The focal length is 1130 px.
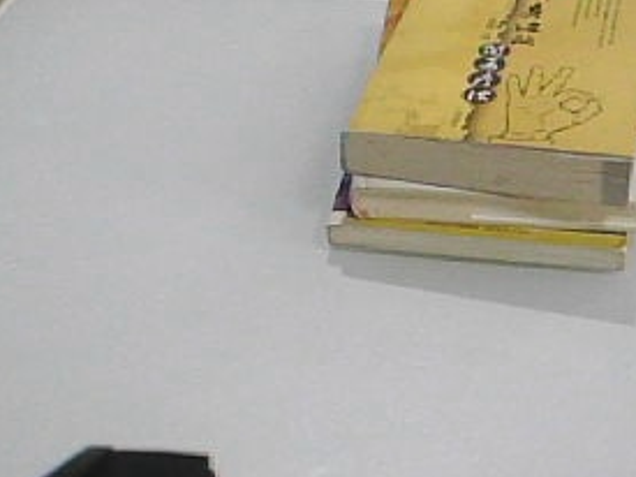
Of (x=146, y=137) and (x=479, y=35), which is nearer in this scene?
(x=479, y=35)

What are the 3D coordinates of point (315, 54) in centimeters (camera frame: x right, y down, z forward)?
(-0.1, -12.1, 76.0)

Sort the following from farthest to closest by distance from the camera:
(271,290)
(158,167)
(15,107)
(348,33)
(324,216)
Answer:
(348,33), (15,107), (158,167), (324,216), (271,290)

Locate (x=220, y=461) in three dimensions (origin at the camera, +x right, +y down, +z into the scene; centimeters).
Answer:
(-4.0, 9.3, 48.0)

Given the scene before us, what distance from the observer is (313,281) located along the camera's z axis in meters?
0.573

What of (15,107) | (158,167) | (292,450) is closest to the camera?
(292,450)

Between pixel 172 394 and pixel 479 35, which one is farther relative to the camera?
pixel 479 35

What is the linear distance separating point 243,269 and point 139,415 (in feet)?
0.349

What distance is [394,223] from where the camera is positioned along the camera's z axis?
0.582 meters

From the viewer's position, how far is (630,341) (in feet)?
1.724

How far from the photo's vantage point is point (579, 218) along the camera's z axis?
0.561m

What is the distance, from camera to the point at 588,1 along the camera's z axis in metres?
0.660

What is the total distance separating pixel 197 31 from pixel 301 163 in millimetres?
178

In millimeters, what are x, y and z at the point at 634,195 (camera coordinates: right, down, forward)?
(159, -22, 556)

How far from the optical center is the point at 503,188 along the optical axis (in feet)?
1.835

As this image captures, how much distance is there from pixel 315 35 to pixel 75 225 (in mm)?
243

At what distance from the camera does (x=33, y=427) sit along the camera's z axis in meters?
0.502

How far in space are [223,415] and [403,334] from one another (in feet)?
0.311

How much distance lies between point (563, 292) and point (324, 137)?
7.52 inches

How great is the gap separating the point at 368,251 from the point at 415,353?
8.0 cm

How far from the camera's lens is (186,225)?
0.615m

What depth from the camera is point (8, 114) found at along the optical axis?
0.710 m

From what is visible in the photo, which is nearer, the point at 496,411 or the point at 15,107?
the point at 496,411
